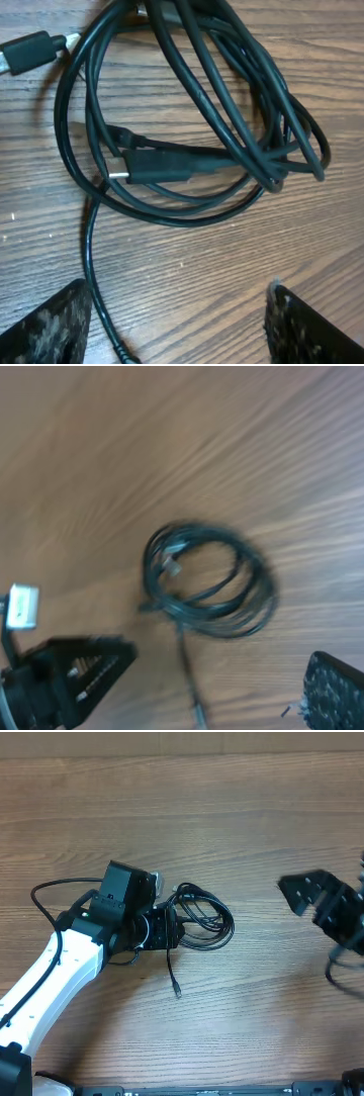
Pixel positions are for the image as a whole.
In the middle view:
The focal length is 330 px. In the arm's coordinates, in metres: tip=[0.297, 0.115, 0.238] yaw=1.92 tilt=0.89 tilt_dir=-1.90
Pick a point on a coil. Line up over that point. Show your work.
Coil: at (209, 580)
Spot straight below the gripper: (356, 606)
Gap right in the picture ~ -0.148 m
Gap up in the picture ~ 0.019 m
Picture right, in the arm's axes = (cos(yaw), sin(yaw)) = (cos(1.92), sin(1.92)) = (-0.342, 0.940)
Picture up, in the arm's axes = (-sin(yaw), cos(yaw)) = (-0.940, -0.342)
Move = gap right * picture right + gap up * picture up = -0.148 * (-0.342, 0.940) + 0.019 * (-0.940, -0.342) = (0.033, -0.146) m
Goal = tip + move = (0.297, 0.115) + (0.033, -0.146) = (0.330, -0.031) m
Distance to move = sqrt(0.033**2 + (-0.146)**2) = 0.150 m
Lined up already (within 0.02 m)? 0.150 >= 0.02, so no
